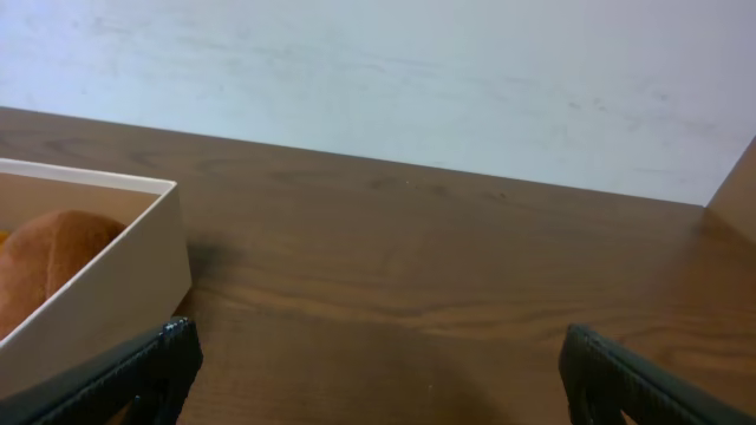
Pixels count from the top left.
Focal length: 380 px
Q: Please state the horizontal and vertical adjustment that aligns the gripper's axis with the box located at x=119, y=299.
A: Left by 0.150 m, down by 0.069 m
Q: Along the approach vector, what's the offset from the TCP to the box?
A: Approximately 0.109 m
